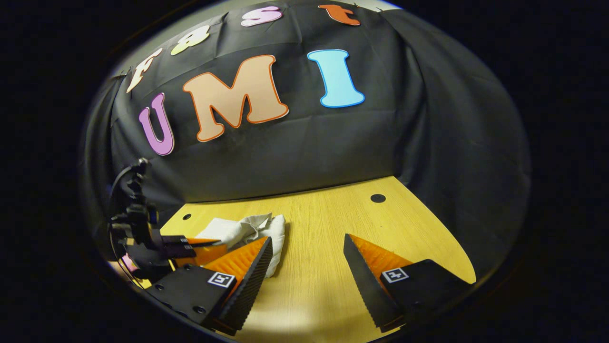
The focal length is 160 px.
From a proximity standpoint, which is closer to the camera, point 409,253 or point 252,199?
point 409,253

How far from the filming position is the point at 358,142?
0.540 m

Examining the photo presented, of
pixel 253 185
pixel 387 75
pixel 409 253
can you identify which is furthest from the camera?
pixel 253 185

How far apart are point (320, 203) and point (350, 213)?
0.430ft

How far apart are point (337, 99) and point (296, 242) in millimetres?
544

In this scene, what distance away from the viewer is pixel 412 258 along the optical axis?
0.250m

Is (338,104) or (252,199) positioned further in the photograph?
(252,199)

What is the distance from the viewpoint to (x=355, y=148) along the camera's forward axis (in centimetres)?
55.2

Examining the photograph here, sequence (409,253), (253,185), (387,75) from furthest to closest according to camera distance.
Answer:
(253,185) > (387,75) > (409,253)

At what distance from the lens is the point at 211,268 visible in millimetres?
73

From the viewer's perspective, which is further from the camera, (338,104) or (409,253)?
(338,104)

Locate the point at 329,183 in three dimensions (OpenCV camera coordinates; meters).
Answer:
(0.103, 0.040, 0.632)

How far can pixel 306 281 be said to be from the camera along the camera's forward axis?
0.279 meters

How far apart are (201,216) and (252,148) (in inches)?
19.06

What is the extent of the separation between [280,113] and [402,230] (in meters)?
0.578

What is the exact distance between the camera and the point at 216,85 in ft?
1.286

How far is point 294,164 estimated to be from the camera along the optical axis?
1.928 ft

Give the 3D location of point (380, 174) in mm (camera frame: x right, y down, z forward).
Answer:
(331, -6, 610)

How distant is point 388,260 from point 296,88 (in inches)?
21.86

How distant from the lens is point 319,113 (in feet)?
1.612

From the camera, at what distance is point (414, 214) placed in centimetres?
37.9

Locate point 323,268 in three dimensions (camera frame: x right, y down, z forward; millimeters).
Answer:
(44, 259, 305)

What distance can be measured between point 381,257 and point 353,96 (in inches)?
21.47
